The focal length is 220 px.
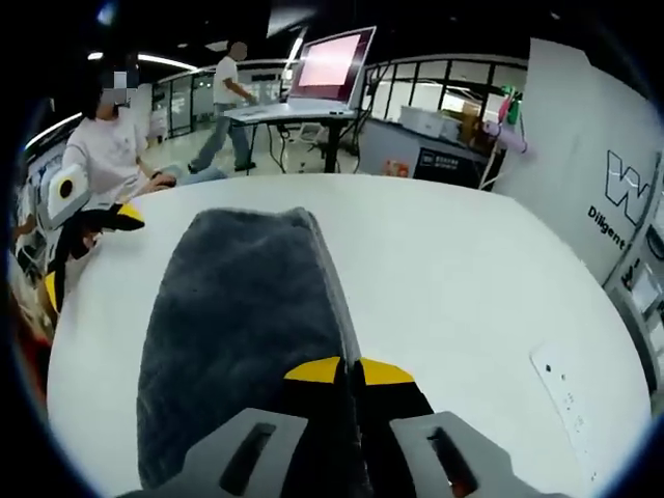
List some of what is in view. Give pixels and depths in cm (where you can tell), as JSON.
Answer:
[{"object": "walking person", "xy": [229, 93]}, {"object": "desk", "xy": [415, 218], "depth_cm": 33.6}, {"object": "towel", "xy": [244, 322], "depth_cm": 14.1}]

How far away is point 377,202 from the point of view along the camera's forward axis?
0.358m

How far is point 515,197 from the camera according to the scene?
177.1cm

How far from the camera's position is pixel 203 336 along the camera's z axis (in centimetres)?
12.5

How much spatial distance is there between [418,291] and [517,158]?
246.5cm

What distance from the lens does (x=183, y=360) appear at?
10.6cm

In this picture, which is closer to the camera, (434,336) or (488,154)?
(434,336)

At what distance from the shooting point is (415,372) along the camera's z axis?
5.79 inches

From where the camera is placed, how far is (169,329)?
0.118m

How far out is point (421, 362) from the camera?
0.154m

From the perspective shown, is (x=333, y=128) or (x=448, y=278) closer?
(x=448, y=278)

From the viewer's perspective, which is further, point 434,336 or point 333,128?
point 333,128

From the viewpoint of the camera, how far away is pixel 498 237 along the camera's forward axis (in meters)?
0.351

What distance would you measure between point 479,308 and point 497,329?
0.033 metres

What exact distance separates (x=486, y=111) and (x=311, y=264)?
3794 mm

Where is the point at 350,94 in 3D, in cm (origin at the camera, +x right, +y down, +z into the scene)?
(1.2, -37.1, 39.4)

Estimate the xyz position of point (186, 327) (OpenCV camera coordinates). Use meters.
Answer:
(-0.116, 0.050, 0.124)

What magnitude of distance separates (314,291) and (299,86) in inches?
27.10
